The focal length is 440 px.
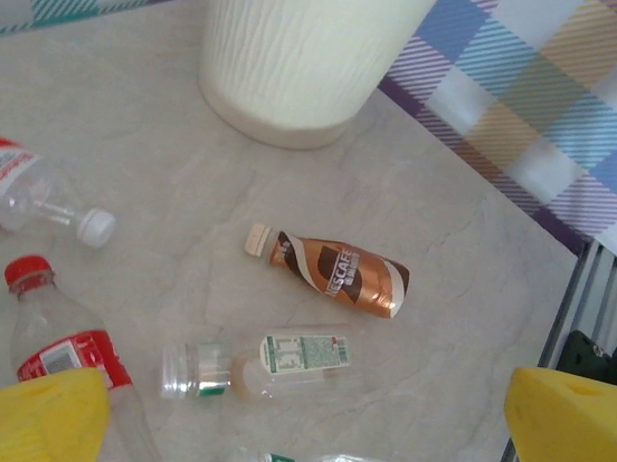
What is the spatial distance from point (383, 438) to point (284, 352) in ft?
0.45

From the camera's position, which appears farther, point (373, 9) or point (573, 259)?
point (573, 259)

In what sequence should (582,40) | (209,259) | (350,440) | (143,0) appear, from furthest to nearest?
(143,0), (582,40), (209,259), (350,440)

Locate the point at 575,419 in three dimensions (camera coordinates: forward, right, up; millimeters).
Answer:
(72, 44, -31)

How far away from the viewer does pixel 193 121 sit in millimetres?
528

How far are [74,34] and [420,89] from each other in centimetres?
53.4

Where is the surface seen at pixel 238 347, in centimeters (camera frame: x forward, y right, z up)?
(39.4, -6.3, -10.5)

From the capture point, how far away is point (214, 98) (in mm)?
541

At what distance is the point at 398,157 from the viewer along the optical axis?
63.5 cm

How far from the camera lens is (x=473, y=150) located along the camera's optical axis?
2.472 feet

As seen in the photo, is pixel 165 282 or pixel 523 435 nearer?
pixel 523 435

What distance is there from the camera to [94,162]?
44.6 cm

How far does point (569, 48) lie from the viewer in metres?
0.60

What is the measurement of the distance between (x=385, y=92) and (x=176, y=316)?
0.58 m

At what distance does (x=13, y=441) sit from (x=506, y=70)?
0.74 meters

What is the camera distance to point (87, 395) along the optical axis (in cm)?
8.5

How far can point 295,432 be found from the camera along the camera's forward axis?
14.63 inches

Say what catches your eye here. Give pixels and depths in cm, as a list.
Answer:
- red-capped bottle (64, 349): 28.7 cm
